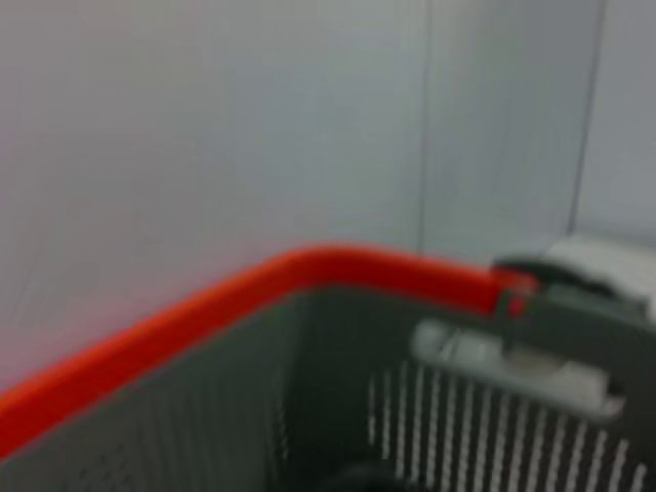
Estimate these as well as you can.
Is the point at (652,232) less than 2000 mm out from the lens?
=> Yes.
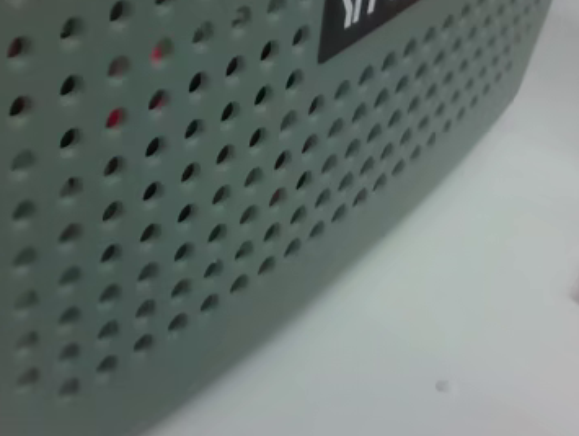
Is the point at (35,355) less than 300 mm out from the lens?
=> Yes.
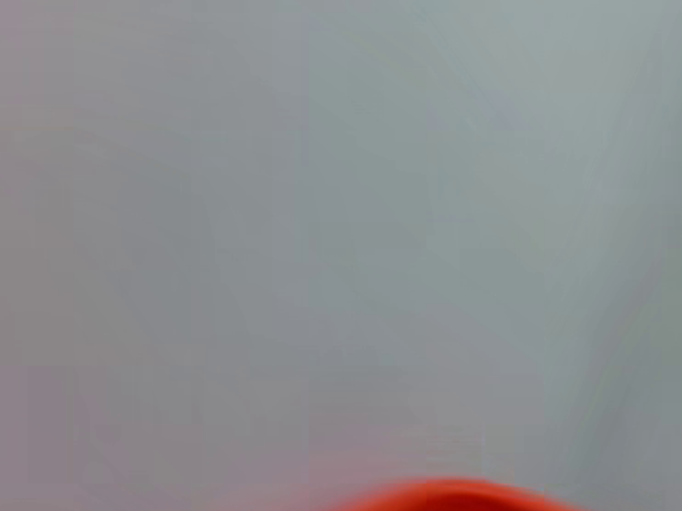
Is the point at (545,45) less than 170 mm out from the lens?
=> No.
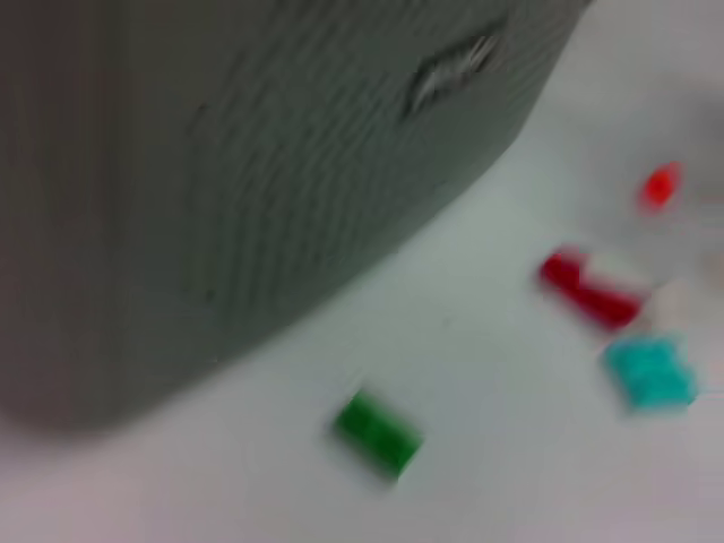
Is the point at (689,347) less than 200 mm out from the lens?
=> No.
